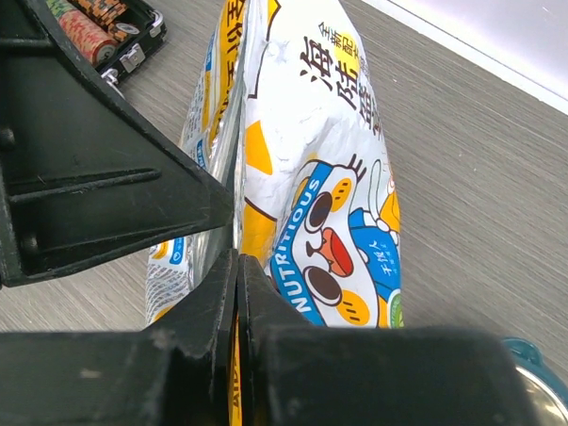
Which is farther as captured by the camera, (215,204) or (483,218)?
(483,218)

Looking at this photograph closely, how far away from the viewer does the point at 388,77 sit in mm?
475

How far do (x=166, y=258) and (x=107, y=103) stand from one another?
7.05 inches

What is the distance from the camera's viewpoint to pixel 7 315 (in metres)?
0.39

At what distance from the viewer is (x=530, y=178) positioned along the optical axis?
0.44 metres

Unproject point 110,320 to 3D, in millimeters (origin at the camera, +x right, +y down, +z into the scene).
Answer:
(-173, 107, 388)

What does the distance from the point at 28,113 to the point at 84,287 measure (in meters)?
0.33

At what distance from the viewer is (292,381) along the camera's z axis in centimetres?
3.2

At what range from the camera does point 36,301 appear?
39.2cm

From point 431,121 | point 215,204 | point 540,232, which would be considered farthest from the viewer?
point 431,121

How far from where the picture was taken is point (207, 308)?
0.299 feet

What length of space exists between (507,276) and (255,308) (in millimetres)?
386

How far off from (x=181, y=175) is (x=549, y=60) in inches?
18.32

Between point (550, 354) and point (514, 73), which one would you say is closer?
point (550, 354)

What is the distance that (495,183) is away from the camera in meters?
0.44

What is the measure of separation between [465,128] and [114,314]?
415 mm

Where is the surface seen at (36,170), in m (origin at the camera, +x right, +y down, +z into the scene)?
(-0.075, -0.013, 0.115)

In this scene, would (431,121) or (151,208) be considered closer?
(151,208)

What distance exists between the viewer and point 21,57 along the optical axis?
4.20 inches

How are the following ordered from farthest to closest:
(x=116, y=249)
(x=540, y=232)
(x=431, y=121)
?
1. (x=431, y=121)
2. (x=540, y=232)
3. (x=116, y=249)

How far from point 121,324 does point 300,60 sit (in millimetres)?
325

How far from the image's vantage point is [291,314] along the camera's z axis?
0.09 m

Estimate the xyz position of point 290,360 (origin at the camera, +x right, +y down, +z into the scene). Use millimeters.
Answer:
(0, 12, 33)
